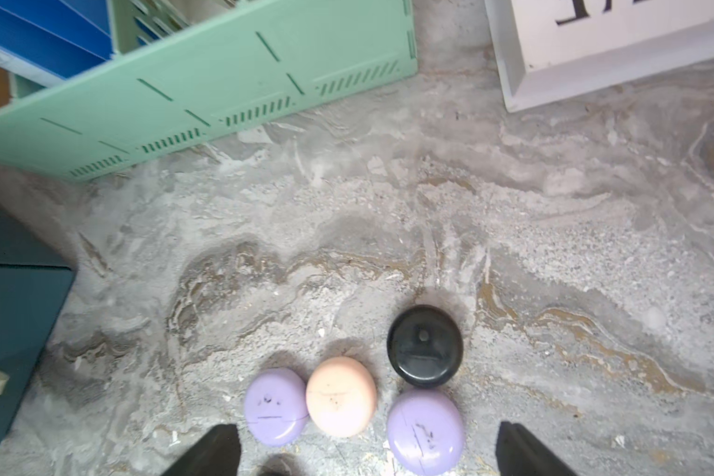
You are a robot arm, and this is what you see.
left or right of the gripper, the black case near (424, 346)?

right

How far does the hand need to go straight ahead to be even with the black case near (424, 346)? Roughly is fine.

around 9 centimeters

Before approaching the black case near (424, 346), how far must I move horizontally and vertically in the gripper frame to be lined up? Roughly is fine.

right 3 centimeters, then down 5 centimeters

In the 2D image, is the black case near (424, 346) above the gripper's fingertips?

yes

